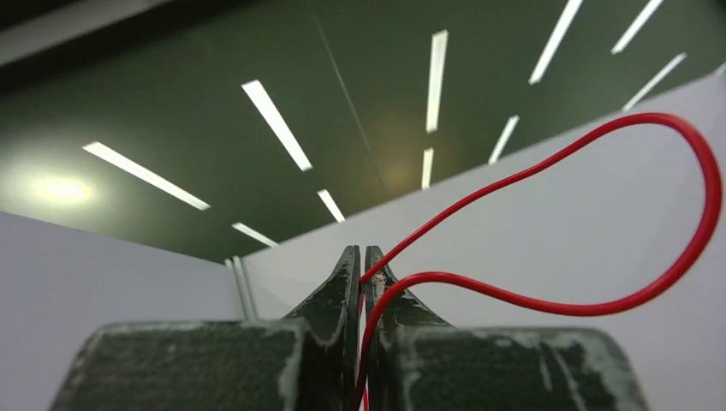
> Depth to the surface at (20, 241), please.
around 0.4 m
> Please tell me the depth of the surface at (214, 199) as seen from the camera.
around 2.8 m
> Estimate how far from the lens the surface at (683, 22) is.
around 2.5 m
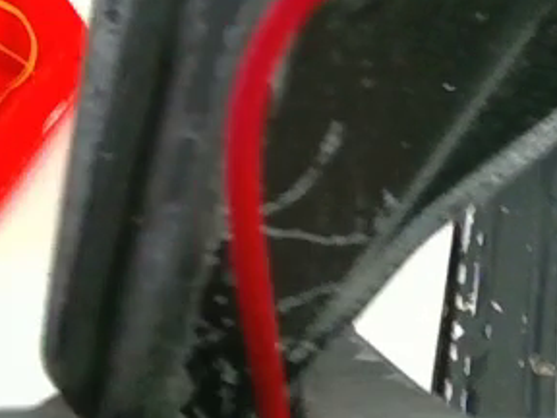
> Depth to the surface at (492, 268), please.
around 0.5 m
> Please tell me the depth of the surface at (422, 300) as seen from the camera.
around 0.5 m
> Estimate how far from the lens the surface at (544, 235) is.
around 0.5 m
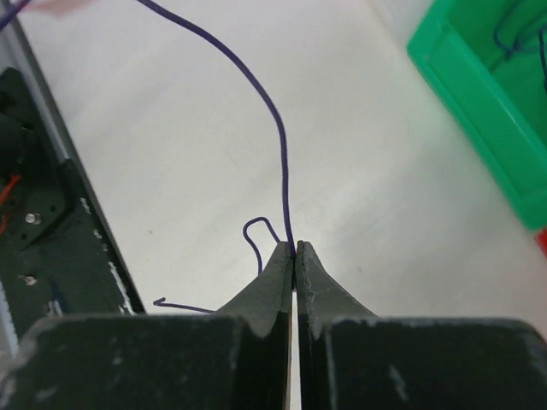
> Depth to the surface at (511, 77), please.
around 0.2 m
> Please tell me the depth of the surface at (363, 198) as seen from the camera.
around 0.2 m
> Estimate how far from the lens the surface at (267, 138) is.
around 0.3 m
